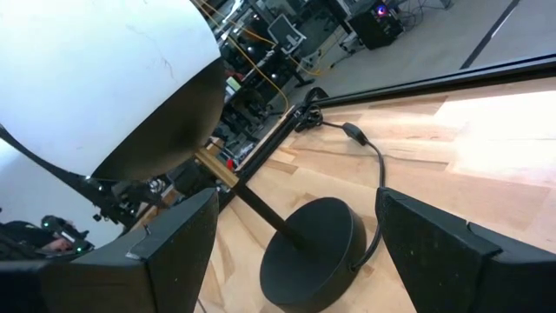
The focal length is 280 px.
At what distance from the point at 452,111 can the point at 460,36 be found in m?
2.57

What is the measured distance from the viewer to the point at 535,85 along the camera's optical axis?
300 mm

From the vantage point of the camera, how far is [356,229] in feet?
1.06

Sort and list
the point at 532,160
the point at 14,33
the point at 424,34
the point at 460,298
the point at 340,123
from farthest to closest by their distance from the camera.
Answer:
the point at 424,34 → the point at 340,123 → the point at 532,160 → the point at 14,33 → the point at 460,298

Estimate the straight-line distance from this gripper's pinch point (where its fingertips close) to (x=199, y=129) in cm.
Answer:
18.7

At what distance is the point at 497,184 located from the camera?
0.26 meters

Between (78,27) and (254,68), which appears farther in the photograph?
(254,68)

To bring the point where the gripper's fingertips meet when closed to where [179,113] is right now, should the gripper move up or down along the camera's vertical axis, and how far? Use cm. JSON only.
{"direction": "up", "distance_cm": 5.8}

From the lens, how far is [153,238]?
0.07 meters

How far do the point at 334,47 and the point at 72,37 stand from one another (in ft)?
16.27

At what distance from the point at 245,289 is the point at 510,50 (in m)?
2.20

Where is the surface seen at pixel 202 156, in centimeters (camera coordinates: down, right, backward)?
(0.0, -7.6, -29.2)

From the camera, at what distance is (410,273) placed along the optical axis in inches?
3.62

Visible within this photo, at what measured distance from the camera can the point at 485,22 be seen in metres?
2.22

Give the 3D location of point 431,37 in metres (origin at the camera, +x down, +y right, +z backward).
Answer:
(-1.173, 1.515, -2.751)

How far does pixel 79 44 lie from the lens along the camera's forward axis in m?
0.20

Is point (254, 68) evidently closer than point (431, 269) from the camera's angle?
No

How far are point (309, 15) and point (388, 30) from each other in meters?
1.53

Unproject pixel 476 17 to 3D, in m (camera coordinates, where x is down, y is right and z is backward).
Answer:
(-1.189, 1.701, -2.384)

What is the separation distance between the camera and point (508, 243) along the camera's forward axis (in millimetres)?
67

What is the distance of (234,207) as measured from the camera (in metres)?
0.73

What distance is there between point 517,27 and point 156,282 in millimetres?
2614

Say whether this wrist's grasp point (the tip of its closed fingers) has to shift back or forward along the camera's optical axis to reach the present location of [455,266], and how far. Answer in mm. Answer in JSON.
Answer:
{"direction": "back", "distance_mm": 37}

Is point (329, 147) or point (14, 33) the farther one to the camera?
point (329, 147)

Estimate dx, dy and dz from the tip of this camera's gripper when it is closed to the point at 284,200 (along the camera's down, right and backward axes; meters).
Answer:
(0.064, 0.004, -0.435)

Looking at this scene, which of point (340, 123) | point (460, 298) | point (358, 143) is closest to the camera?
point (460, 298)

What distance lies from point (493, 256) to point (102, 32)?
258mm
